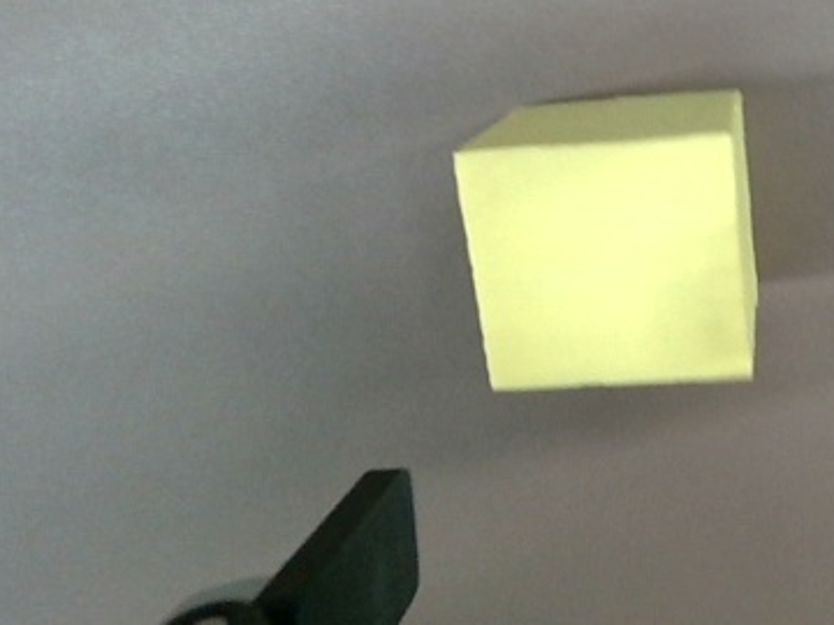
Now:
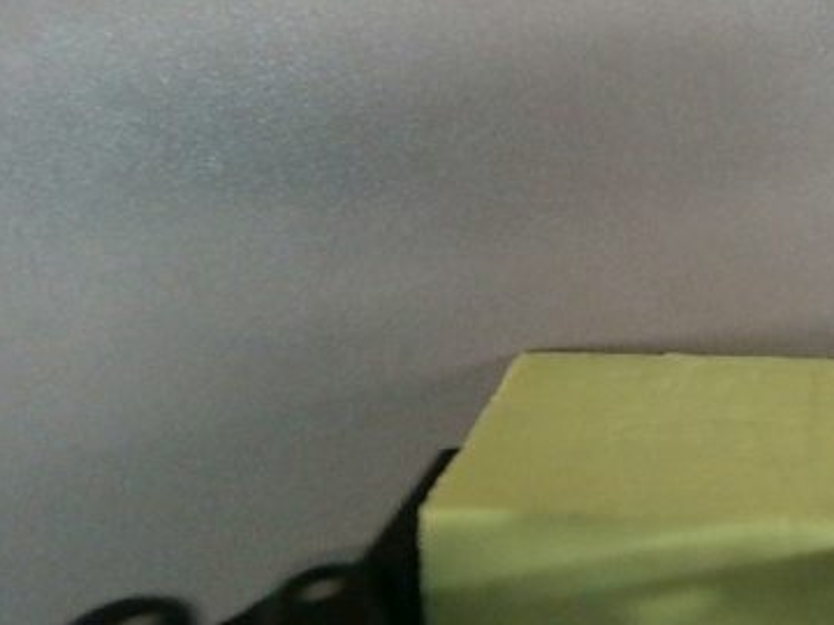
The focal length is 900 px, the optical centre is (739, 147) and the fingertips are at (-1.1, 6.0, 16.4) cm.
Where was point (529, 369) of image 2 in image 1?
[523, 111]
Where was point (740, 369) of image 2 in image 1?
[662, 98]
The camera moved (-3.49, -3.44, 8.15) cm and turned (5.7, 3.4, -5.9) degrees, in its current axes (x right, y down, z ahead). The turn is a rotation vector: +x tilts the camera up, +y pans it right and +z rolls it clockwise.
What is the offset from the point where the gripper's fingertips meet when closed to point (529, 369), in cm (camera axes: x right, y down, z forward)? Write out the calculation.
Same point in image 1: (523, 111)
Lens distortion: small
Corrected for the turn = (523, 111) rotated by (-5.7, -3.4, 5.9) degrees = (466, 175)
Shift in y = 175 - 369 = -194 px
Pixels from centre = 175 - 147 = 28 px
Depth = (focal length · move down - pixels from centre · move ahead) / shift = (900 · (-3.44) - 28 · 8.15) / (-194) = (-3096 - 228.2) / (-194) = -3324.2 / (-194) = 17.1 cm
Right of the camera = (x - centre x) · depth / focal length = (529 - 739) · 17.1 / 900 = -4.0 cm
Down from the camera = (y - centre y) · depth / focal length = (369 - 147) · 17.1 / 900 = 4.2 cm
From the fingertips = (right, down, depth) - fingertips = (-4.0, 4.2, 17.1) - (-1.1, 6.0, 16.4) = (-2.9, -1.8, 0.7) cm
Would closing now pinch that exact spot? maybe
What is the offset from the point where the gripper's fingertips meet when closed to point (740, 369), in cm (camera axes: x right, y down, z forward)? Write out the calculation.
Same point in image 1: (662, 98)
Lens distortion: small
Corrected for the turn = (662, 98) rotated by (-5.7, -3.4, 5.9) degrees = (609, 177)
Shift in y = 177 - 369 = -192 px
Pixels from centre = 177 - 147 = 30 px
Depth = (focal length · move down - pixels from centre · move ahead) / shift = (900 · (-3.44) - 30 · 8.15) / (-192) = (-3096 - 244.5) / (-192) = -3340.5 / (-192) = 17.4 cm
Right of the camera = (x - centre x) · depth / focal length = (740 - 739) · 17.4 / 900 = 0.0 cm
Down from the camera = (y - centre y) · depth / focal length = (369 - 147) · 17.4 / 900 = 4.3 cm
From the fingertips = (right, down, depth) - fingertips = (0.0, 4.3, 17.4) - (-1.1, 6.0, 16.4) = (1.1, -1.7, 1.0) cm
Would closing now pinch that exact spot? maybe
